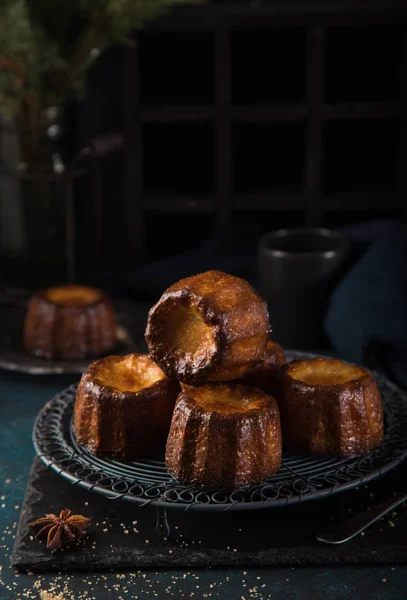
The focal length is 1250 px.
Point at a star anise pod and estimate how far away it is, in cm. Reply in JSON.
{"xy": [60, 528], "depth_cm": 55.3}
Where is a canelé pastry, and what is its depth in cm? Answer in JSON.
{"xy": [208, 328], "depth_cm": 57.0}
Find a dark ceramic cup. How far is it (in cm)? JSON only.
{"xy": [299, 281], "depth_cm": 78.6}
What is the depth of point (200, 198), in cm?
102.6
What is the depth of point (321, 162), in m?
1.010
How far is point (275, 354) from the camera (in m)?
0.619
